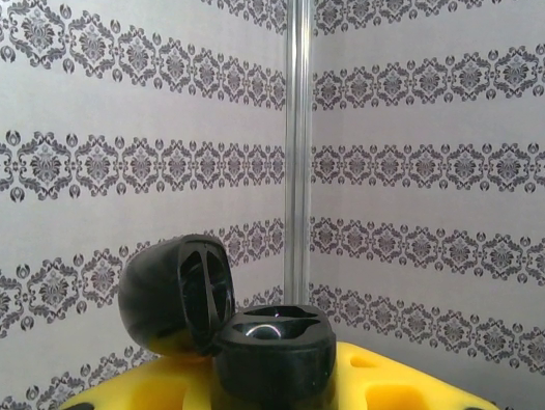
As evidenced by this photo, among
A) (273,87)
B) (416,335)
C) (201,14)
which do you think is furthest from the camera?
(273,87)

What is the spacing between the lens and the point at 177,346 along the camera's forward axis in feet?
0.236

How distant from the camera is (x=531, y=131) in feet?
1.873

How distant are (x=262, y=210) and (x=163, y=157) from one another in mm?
239

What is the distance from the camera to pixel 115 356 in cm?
50.6

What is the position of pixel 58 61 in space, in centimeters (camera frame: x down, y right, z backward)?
(-15.1, -22.6, -43.2)

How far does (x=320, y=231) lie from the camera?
2.575 ft

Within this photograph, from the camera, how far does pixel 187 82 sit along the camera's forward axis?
57.5 centimetres

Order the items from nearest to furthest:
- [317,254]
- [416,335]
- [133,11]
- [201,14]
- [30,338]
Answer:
[30,338] → [133,11] → [201,14] → [416,335] → [317,254]

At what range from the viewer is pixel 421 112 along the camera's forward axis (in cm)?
65.7

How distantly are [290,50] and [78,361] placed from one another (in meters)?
0.607

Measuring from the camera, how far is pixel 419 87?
656 mm

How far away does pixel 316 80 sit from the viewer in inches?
30.00

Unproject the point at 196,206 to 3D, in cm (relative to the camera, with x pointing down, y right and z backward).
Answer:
(0.2, -11.2, -60.5)

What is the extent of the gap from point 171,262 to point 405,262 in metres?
0.673

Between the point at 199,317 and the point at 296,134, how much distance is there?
717mm

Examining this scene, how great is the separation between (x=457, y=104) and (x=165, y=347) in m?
0.654

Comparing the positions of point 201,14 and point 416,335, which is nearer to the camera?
point 201,14

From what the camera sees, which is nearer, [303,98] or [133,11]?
[133,11]

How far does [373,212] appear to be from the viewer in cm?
71.9

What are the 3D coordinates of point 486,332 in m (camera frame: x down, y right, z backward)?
(0.199, 0.334, -0.625)

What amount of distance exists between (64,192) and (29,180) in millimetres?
38

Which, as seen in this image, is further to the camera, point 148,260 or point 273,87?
point 273,87
